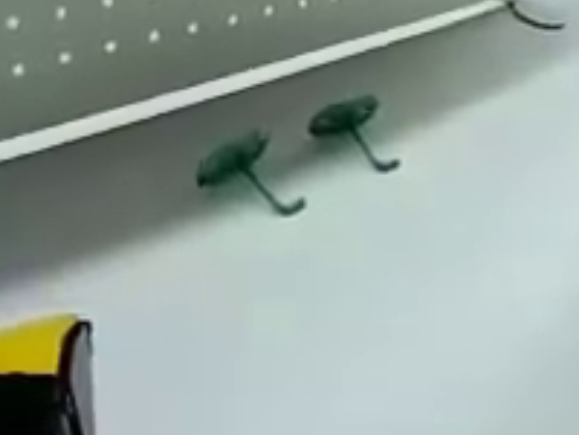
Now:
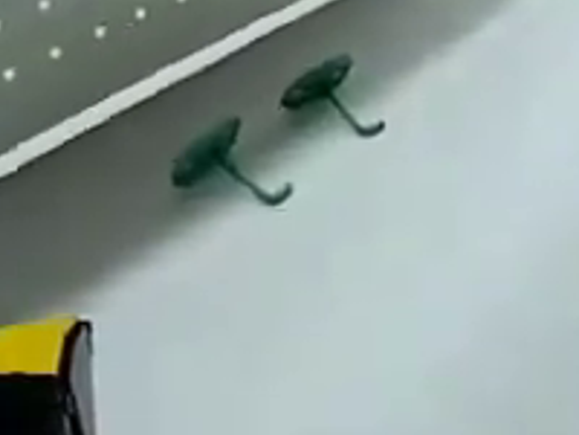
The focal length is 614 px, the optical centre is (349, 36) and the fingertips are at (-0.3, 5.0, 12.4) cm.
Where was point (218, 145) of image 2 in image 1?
[244, 155]
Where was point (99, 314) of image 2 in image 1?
[107, 303]
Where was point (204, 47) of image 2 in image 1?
[246, 69]
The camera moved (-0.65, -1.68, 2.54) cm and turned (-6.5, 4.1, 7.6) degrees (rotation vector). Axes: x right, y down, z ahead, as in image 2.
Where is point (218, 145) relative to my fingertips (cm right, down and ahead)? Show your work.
Same point in image 1: (244, 155)
Lens distortion: small
Corrected for the turn = (244, 155) rotated by (6.5, -4.1, -7.6) degrees = (213, 101)
Parallax in y = 101 − 145 = -44 px
Pixels from centre = 101 − 36 = 65 px
Depth = (focal length × move down − pixels from centre × move ahead) / parallax = (614 × (-1.68) − 65 × 2.54) / (-44) = (-1031.52 − 165.1) / (-44) = -1196.62 / (-44) = 27.2 cm
Right of the camera ≈ -6.0 cm
Down from the camera ≈ 5.0 cm
Offset = (right, down, depth) − fingertips = (-6.0, 5.0, 27.2) − (-0.3, 5.0, 12.4) = (-5.7, 0.0, 14.8) cm
Would the fingertips close on that exact spot? no
